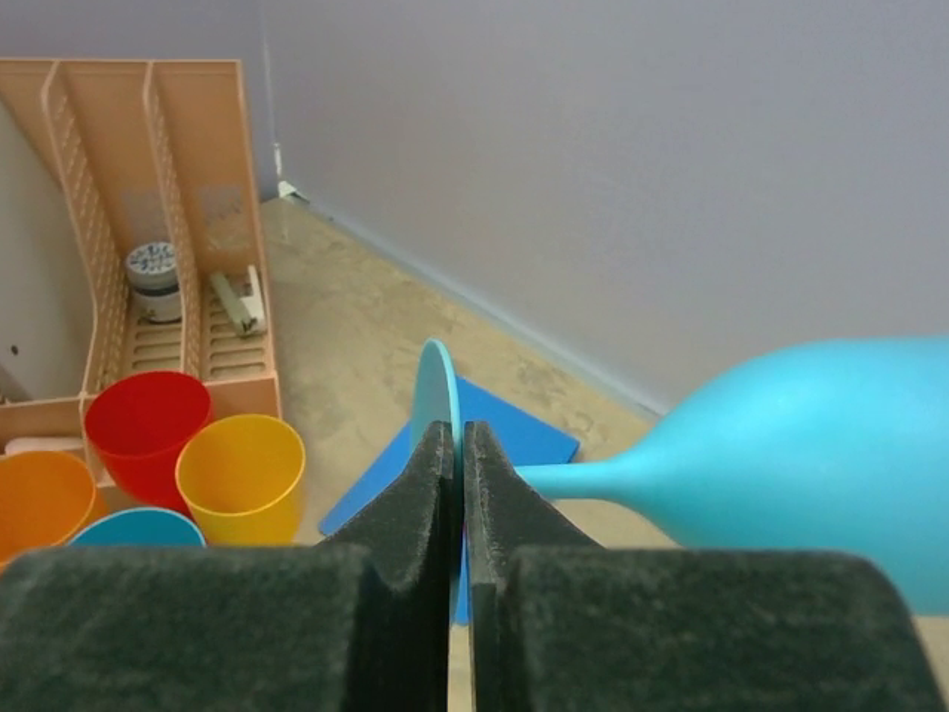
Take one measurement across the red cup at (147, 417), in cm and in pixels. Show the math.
True span ≈ 9.2 cm
Endpoints: (130, 493), (159, 371)
Span in the image = √((159 − 130)² + (493 − 371)²) = 125 px
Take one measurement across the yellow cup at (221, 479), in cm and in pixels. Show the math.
True span ≈ 8.3 cm
Endpoints: (177, 479), (301, 479)
Span in the image = 301 − 177 = 124 px
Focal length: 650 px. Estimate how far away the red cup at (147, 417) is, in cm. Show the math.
Depth = focal length × true span ÷ span in the image = 650 × 9.2 ÷ 125 = 47.8 cm
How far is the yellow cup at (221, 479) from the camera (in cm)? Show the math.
Depth = focal length × true span ÷ span in the image = 650 × 8.3 ÷ 124 = 43.5 cm
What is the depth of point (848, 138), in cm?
47.1
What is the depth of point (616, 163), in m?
0.61
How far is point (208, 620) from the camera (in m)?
0.03
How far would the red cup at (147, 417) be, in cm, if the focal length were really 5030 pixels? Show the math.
Depth = focal length × true span ÷ span in the image = 5030 × 9.2 ÷ 125 = 370.2 cm
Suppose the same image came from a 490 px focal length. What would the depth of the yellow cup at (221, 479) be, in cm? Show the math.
Depth = focal length × true span ÷ span in the image = 490 × 8.3 ÷ 124 = 32.8 cm
